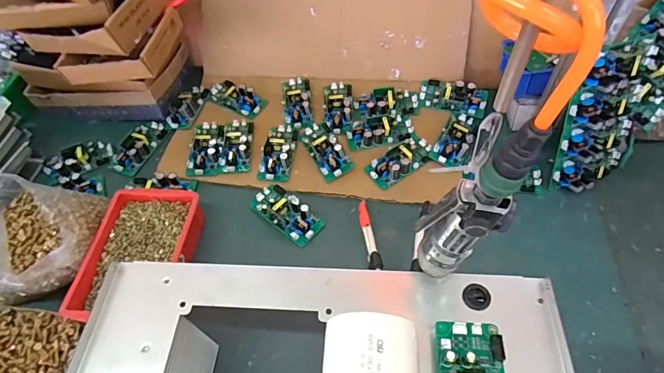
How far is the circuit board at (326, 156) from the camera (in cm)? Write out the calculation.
Edge pixels: (310, 125), (341, 176)
Real size ≈ 10.2 cm
Size in the image = sqrt((341 - 310)^2 + (176 - 125)^2) = 60 px
Focal length ≈ 400 px
Depth = focal length * real size / size in the image = 400 * 10.2 / 60 = 68.0 cm
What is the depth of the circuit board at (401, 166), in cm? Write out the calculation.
Edge pixels: (371, 179), (427, 143)
Real size ≈ 11.0 cm
Size in the image = sqrt((427 - 371)^2 + (179 - 143)^2) = 67 px
Depth = focal length * real size / size in the image = 400 * 11.0 / 67 = 65.7 cm
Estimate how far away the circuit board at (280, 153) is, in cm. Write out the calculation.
Edge pixels: (285, 124), (272, 181)
Real size ≈ 10.1 cm
Size in the image = sqrt((285 - 272)^2 + (181 - 124)^2) = 58 px
Depth = focal length * real size / size in the image = 400 * 10.1 / 58 = 69.7 cm
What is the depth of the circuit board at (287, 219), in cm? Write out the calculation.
Edge pixels: (258, 191), (314, 236)
Real size ≈ 11.3 cm
Size in the image = sqrt((314 - 258)^2 + (236 - 191)^2) = 72 px
Depth = focal length * real size / size in the image = 400 * 11.3 / 72 = 62.8 cm
